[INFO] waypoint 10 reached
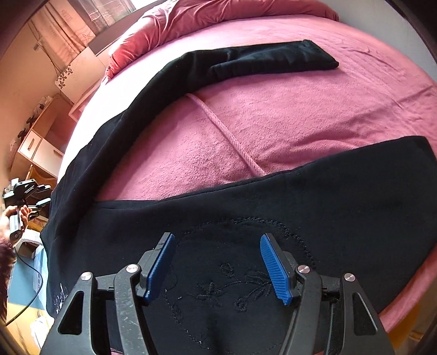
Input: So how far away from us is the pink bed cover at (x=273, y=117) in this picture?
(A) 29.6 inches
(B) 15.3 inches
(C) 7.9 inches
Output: C
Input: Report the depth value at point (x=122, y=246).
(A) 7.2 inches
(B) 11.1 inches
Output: A
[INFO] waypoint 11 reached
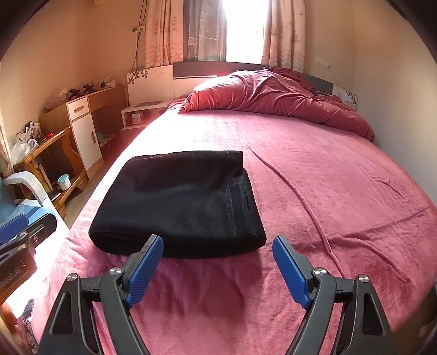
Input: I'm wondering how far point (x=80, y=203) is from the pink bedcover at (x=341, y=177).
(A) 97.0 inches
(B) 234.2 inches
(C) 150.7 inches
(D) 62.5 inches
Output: D
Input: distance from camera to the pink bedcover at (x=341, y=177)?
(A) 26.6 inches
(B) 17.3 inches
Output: B
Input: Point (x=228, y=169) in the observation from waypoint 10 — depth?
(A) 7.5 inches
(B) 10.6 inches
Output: A
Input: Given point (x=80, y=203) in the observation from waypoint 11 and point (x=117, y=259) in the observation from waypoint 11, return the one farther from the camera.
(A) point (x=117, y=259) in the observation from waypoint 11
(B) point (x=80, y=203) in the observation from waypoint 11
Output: B
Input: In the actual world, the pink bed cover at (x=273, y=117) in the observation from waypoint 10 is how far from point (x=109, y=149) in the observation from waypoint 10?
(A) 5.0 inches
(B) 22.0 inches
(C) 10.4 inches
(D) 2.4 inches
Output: C
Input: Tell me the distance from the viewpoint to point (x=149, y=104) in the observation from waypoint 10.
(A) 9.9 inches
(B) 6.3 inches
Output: A
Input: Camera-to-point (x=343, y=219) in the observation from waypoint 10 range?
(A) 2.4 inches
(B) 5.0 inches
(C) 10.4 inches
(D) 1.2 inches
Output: B
